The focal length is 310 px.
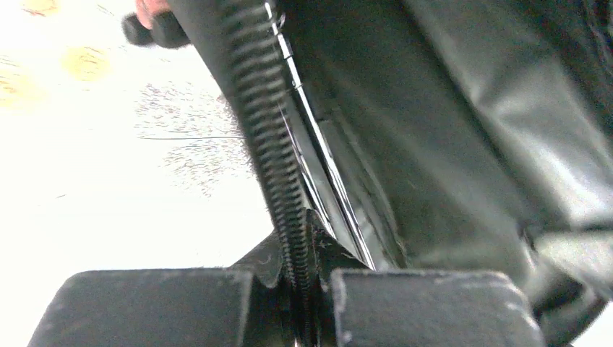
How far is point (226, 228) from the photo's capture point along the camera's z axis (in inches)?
9.51

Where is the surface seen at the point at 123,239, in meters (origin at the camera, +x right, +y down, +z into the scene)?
(-0.117, 0.040, 0.194)

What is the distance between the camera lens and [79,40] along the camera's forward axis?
0.588 ft

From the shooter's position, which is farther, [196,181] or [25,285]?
[196,181]

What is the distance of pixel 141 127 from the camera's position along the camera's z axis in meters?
0.201

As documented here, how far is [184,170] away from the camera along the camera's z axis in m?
0.220

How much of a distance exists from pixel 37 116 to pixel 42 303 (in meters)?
0.102

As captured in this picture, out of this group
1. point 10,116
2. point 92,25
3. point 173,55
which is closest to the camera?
point 10,116

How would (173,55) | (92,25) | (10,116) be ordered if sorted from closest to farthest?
(10,116)
(92,25)
(173,55)

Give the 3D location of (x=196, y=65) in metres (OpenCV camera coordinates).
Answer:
(-0.082, -0.081, 0.226)

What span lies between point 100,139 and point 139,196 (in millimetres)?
42

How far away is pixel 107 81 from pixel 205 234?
0.119 meters

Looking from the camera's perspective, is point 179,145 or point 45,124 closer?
point 45,124

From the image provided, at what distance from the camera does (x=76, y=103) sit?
17.8 cm

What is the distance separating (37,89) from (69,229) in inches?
3.11

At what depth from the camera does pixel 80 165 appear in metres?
0.179

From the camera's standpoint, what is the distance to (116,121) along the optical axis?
19.2cm

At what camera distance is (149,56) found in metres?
0.204

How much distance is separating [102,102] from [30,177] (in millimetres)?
56

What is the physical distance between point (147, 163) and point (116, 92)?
4.8 centimetres

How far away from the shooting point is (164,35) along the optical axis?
16.4 cm

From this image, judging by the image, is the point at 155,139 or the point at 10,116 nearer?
the point at 10,116

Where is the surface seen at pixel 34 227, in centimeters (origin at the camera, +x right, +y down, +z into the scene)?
(-14.8, 2.7, 16.6)
